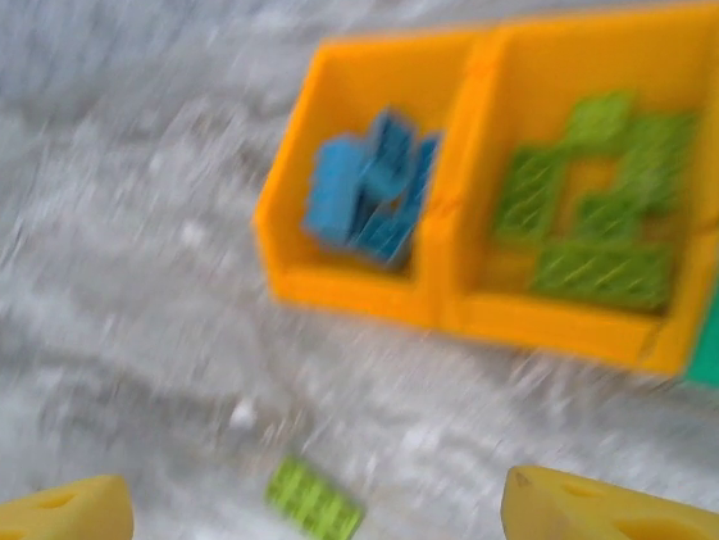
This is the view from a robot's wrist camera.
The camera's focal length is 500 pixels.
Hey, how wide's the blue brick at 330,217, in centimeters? I'd say 3.2 centimeters.
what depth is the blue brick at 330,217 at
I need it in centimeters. Somewhere near 33.1 centimeters.
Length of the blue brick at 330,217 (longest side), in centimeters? I'd say 7.1 centimeters.
